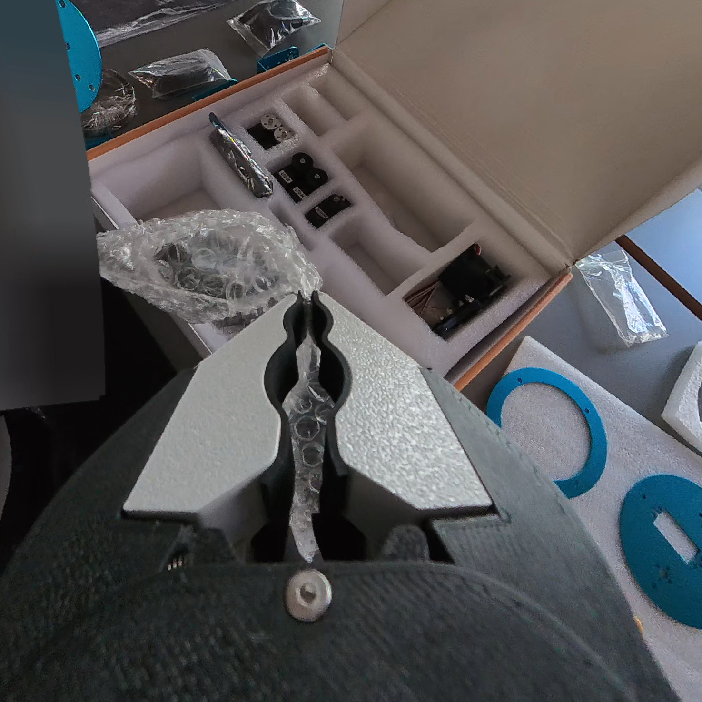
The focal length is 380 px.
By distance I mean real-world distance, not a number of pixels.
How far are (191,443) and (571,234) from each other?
379 mm

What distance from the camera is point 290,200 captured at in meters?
0.33

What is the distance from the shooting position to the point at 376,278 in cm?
38.3

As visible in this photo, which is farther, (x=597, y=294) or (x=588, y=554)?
(x=597, y=294)

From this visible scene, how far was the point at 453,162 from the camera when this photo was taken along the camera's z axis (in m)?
0.36

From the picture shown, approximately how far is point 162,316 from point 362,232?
0.670ft

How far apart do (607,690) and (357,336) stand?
7.7 cm

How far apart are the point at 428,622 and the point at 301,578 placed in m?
0.02

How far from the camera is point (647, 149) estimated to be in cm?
36.0

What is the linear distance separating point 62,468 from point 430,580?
339mm

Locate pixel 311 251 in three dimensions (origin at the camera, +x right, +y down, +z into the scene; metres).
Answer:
(-0.037, -0.087, 0.321)

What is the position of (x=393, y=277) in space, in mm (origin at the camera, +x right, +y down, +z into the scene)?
(38, -74, 376)

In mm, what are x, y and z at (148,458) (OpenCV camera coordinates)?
(-39, 20, 71)

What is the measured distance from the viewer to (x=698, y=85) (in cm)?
36.4

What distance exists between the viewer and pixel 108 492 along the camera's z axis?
6.4cm

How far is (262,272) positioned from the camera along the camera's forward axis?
0.14 metres

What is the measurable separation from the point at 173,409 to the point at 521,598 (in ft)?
0.23

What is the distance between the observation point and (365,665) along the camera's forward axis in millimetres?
47

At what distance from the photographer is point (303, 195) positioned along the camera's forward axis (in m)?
0.35
